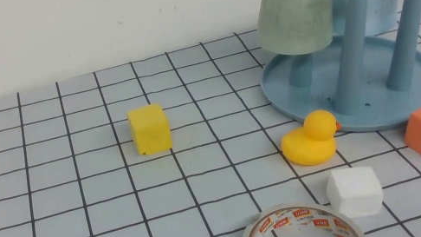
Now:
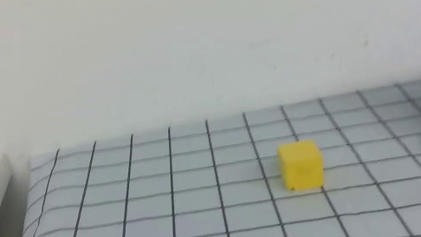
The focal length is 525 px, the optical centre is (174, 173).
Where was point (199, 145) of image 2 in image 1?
[52, 112]
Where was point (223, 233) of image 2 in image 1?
[81, 207]
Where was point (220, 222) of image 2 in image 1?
[77, 196]
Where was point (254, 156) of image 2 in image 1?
[107, 121]
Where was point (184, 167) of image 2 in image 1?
[38, 139]
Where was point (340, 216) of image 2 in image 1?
[187, 178]
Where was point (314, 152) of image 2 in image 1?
[161, 118]
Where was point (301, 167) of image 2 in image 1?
[150, 134]
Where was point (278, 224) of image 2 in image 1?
[132, 192]
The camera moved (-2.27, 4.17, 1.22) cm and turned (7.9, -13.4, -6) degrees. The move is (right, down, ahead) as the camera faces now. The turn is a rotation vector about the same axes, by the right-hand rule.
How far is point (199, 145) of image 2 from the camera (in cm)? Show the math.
Match in image 1: (52, 112)
Lens distortion: small
With the camera's turn undone = (52, 112) rotated by (-7.9, 13.4, 6) degrees = (180, 180)
Parallax in y = 180 - 145 = 35 px
Pixels from centre = 180 - 173 = 7 px
Depth = (focal length · move down - pixels from centre · move ahead) / parallax = (525 · 4.17 - 7 · 1.22) / 35 = (2189.25 - 8.54) / 35 = 2180.71 / 35 = 62.3 cm
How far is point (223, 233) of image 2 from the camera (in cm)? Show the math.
Match in image 1: (81, 207)
Lens distortion: small
With the camera's turn undone = (81, 207) rotated by (-7.9, 13.4, 6) degrees = (197, 276)
Parallax in y = 276 - 233 = 43 px
Pixels from centre = 276 - 173 = 103 px
Depth = (focal length · move down - pixels from centre · move ahead) / parallax = (525 · 4.17 - 103 · 1.22) / 43 = (2189.25 - 125.66) / 43 = 2063.59 / 43 = 48.0 cm
